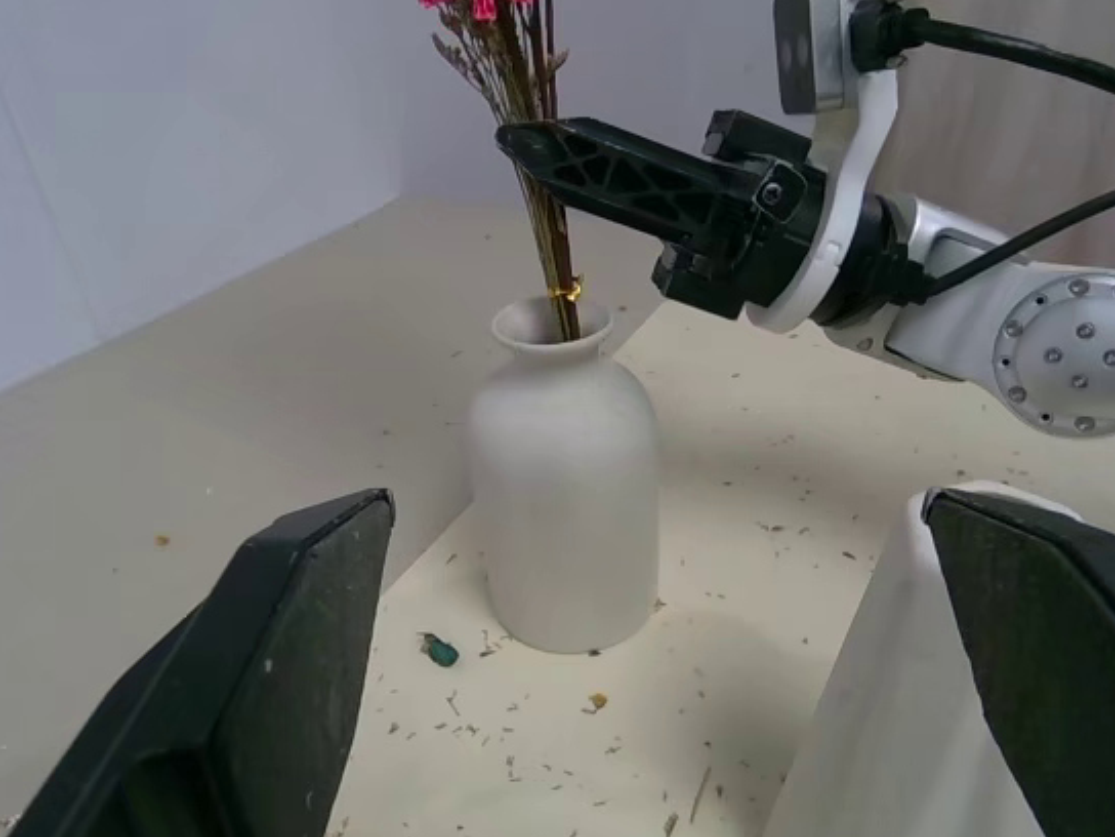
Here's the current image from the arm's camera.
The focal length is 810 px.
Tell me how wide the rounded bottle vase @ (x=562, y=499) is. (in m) About 0.074 m.
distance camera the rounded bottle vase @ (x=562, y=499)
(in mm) About 301 mm.
